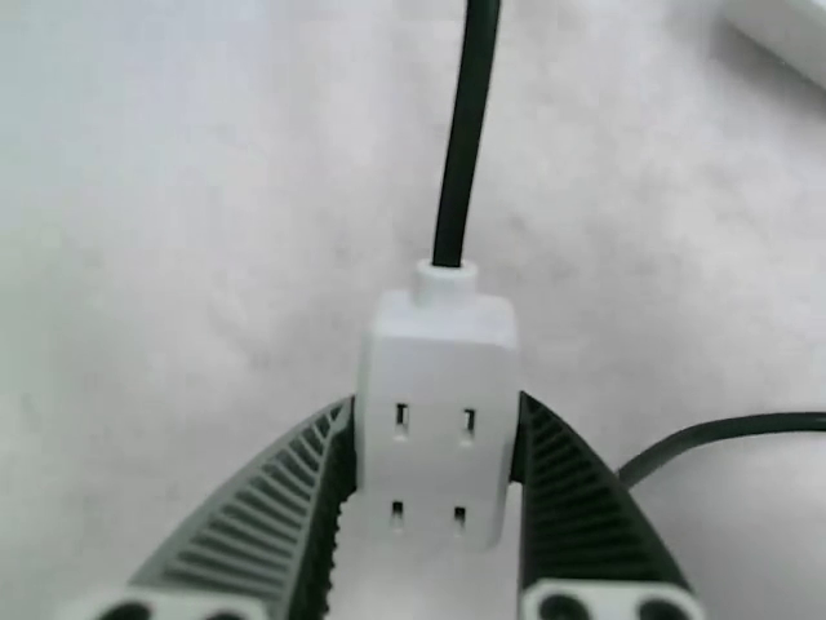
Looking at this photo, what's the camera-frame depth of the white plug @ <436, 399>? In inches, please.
4.2 in
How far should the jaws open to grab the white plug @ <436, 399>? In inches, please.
1.2 in
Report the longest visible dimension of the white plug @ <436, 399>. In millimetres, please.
53 mm
